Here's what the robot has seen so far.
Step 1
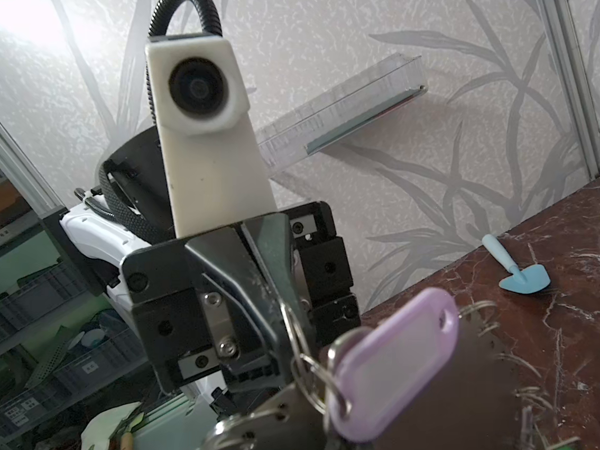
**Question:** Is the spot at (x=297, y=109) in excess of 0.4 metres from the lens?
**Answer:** yes

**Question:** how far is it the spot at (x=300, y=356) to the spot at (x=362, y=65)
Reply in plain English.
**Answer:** Around 0.699 metres, point to point.

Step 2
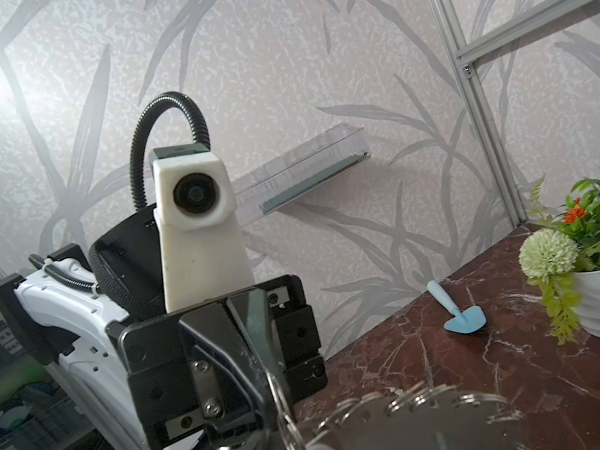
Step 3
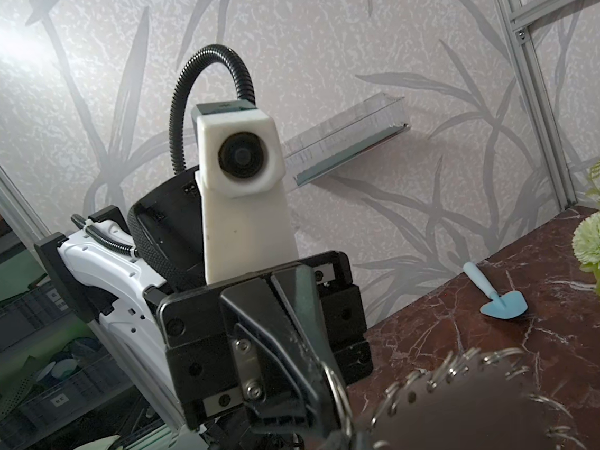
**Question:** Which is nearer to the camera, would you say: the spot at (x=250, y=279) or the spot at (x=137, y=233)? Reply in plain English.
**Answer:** The closer one is the spot at (x=250, y=279).

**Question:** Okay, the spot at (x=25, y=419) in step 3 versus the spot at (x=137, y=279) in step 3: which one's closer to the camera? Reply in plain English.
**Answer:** The spot at (x=137, y=279) in step 3, it seems.

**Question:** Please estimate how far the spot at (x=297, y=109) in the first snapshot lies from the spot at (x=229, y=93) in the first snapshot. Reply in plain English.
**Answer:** Best guess: 0.583 metres.

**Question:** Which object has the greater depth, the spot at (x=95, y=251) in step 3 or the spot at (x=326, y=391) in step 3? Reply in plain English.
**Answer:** The more distant is the spot at (x=95, y=251) in step 3.

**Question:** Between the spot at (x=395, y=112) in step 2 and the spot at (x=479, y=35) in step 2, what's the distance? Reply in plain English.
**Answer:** Roughly 0.221 metres in a straight line.

